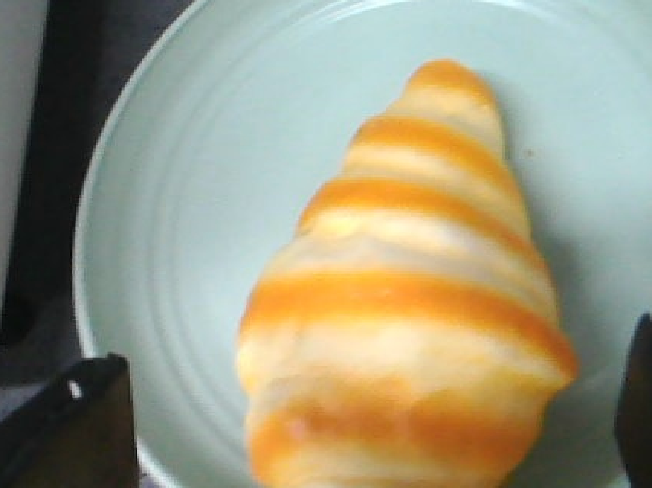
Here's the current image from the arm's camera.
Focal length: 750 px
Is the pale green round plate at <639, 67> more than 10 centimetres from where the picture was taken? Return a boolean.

true

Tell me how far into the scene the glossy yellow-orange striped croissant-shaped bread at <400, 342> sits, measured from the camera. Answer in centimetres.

16.2

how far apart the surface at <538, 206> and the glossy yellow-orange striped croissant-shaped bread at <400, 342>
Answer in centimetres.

8.3

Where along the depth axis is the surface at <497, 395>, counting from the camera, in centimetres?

16.3

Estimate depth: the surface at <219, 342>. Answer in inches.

9.3

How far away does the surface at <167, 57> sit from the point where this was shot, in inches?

10.0

